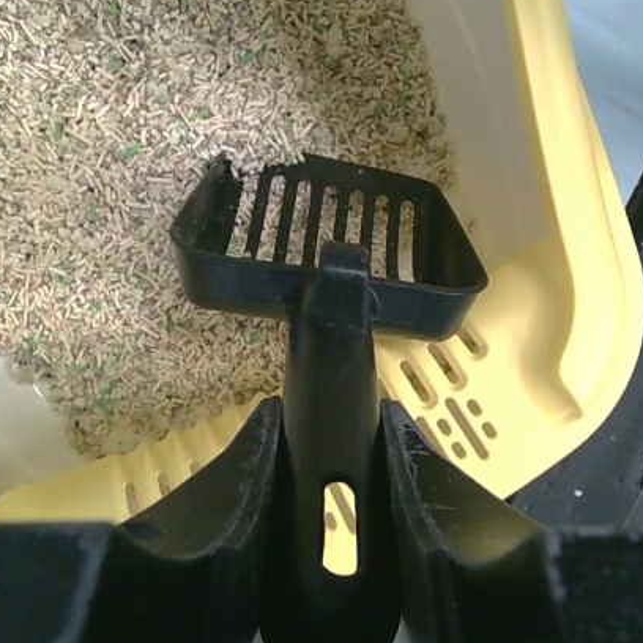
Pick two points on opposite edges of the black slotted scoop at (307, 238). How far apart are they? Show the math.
Real size: about 10.5 cm
Edges: (175, 220), (479, 263)
Size in the image = sqrt((479 - 175)^2 + (263 - 220)^2) = 307 px
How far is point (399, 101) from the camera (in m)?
0.29
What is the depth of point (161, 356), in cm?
28.3
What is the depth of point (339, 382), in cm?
13.5
